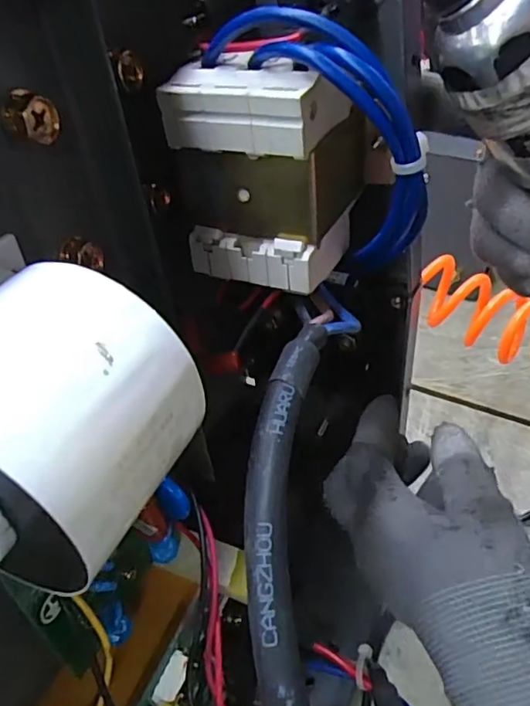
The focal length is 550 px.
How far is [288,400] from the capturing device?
0.561 ft

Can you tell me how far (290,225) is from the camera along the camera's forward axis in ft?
0.68

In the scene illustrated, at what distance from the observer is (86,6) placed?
0.16 metres

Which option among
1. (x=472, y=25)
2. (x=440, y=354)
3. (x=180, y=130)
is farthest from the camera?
(x=440, y=354)

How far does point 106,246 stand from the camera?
20.8 cm

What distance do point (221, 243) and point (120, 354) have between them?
0.349 ft

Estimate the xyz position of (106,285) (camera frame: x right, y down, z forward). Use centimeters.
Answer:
(-3.8, -1.6, 13.3)

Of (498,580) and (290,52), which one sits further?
(498,580)

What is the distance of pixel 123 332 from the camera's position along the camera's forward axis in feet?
0.41

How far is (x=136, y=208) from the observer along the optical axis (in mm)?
205

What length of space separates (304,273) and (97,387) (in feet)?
0.37

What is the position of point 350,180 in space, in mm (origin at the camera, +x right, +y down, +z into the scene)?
(36, -73, 233)

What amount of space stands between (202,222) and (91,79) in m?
0.07

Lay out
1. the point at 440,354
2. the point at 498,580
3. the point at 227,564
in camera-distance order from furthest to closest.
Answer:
the point at 440,354 > the point at 227,564 > the point at 498,580

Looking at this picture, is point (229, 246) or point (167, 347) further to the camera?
point (229, 246)

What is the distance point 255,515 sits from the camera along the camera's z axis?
0.496ft

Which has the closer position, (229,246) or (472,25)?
(472,25)

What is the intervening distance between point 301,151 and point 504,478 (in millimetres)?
425

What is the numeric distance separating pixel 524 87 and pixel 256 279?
111mm

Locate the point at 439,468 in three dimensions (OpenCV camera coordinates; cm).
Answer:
(8.1, 5.3, 25.4)

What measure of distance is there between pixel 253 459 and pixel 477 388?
19.17 inches

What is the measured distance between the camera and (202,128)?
0.19 meters

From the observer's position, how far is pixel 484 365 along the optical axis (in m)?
0.61
